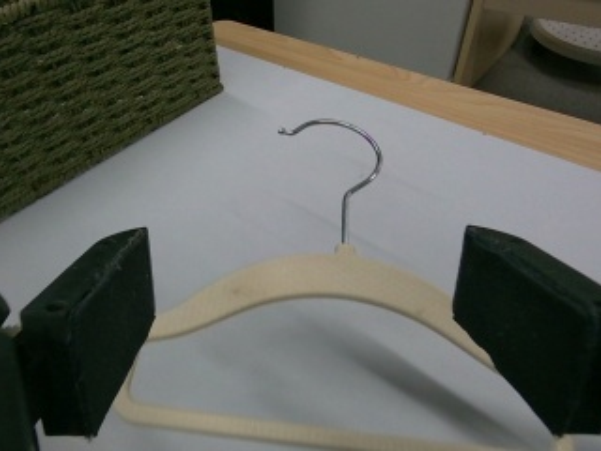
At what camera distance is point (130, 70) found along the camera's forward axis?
0.30 metres

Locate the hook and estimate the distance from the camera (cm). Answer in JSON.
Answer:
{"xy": [378, 155], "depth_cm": 29.8}

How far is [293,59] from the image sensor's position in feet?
1.50

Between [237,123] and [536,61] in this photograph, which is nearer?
[237,123]

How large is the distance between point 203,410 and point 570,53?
177.0 cm

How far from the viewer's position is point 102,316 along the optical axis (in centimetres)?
7.1

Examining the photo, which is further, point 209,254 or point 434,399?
point 209,254

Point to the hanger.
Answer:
(314,275)

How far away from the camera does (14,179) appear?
10.35 inches

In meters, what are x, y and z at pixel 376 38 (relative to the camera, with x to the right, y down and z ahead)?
(0.255, -0.633, 1.400)

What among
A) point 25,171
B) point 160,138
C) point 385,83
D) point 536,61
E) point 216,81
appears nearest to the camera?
point 25,171

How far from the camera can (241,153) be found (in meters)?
0.32

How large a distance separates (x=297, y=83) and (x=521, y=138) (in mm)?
197

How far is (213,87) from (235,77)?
3.5 cm

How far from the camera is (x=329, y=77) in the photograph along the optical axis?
0.42 m

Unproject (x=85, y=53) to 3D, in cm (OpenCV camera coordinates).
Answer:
(-14.6, -11.7, 26.5)

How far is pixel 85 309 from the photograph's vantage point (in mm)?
65

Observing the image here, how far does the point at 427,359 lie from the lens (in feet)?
0.65

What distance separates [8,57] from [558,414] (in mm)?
303
